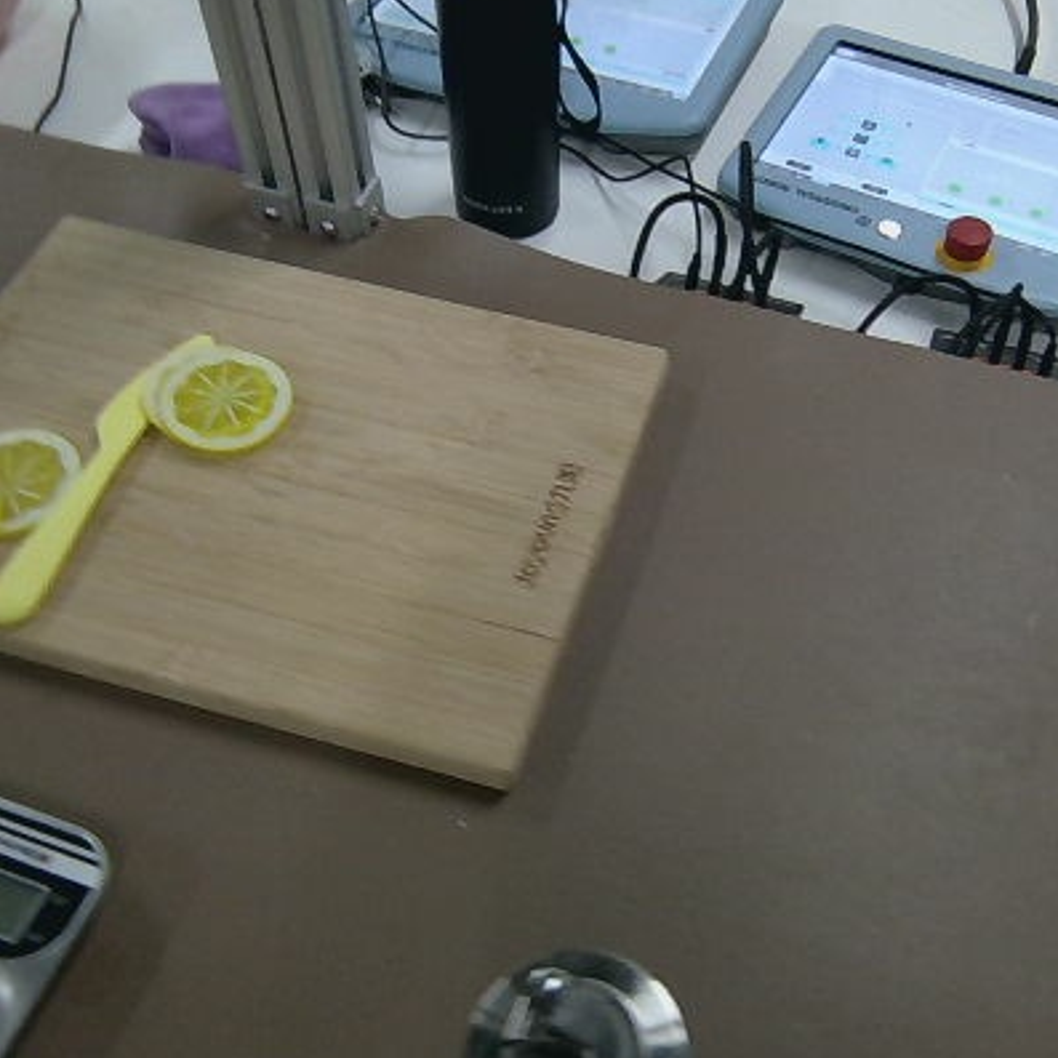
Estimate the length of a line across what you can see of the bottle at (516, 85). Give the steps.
True size: about 6.6 cm
Opposite edges: (443, 87), (558, 84)
Size in the image = sqrt((558 - 443)^2 + (87 - 84)^2) = 115 px
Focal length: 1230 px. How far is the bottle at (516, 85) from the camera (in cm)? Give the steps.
Depth = focal length * true size / size in the image = 1230 * 6.6 / 115 = 70.6 cm
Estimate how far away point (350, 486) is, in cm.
53.8
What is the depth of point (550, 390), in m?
0.57
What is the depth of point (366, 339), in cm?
58.0
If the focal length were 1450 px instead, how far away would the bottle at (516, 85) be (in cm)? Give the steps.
Depth = focal length * true size / size in the image = 1450 * 6.6 / 115 = 83.2 cm
